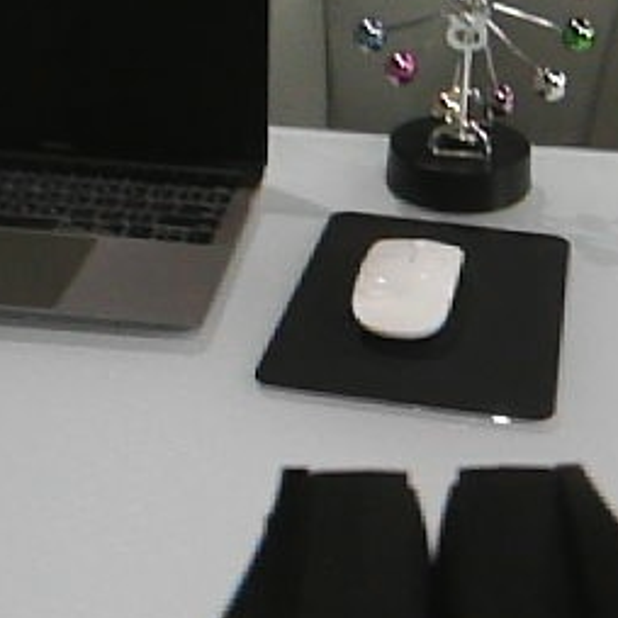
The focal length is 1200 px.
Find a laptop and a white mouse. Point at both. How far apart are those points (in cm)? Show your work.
Laptop: at (57, 86), depth ≈ 85.2 cm
White mouse: at (407, 281), depth ≈ 70.6 cm
Difference in the image plane ≈ 28.2 cm
Depth difference = 85.2 - 70.6 = 14.6 cm
Total distance = √(difference in the image plane² + depth difference²) = √(28.2² + 14.6²) = 31.8 cm
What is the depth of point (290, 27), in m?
1.052
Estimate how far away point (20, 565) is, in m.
0.523
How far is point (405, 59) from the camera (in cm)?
86.0
